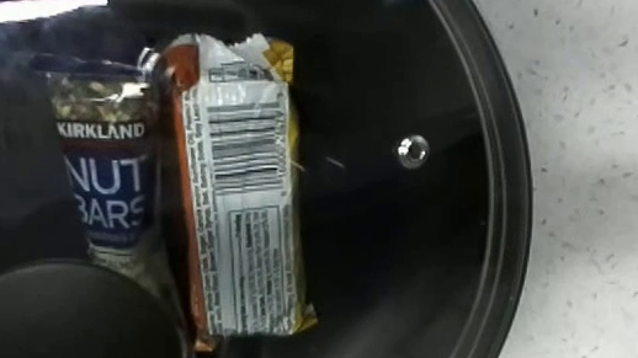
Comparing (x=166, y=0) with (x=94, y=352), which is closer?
(x=94, y=352)

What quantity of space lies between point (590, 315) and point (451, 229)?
0.099 metres

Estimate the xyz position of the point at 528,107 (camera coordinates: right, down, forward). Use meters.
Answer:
(0.080, -0.027, 0.345)

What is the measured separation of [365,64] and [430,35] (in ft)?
0.116

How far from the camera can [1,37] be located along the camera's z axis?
298 mm

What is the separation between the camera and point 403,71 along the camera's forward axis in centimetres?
31.0

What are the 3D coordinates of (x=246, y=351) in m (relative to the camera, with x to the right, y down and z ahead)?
(-0.012, 0.029, 0.147)

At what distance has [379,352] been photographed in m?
0.357

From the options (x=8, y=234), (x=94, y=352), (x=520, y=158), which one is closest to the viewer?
(x=94, y=352)

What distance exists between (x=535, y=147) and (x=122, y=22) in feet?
0.525

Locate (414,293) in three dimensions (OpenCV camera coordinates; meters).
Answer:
(0.037, 0.044, 0.343)

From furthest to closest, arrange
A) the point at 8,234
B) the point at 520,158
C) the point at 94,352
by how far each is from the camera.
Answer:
the point at 8,234
the point at 520,158
the point at 94,352

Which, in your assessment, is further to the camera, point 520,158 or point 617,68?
point 617,68

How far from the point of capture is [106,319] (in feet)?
0.797

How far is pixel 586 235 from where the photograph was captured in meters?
0.368

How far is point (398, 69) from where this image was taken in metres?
0.310

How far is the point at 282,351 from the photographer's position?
0.366 m

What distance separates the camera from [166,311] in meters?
0.243

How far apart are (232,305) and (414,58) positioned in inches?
4.20

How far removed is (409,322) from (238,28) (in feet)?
0.417

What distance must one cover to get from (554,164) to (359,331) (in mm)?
102

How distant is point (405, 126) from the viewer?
322 millimetres

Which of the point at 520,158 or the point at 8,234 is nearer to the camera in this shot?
the point at 520,158
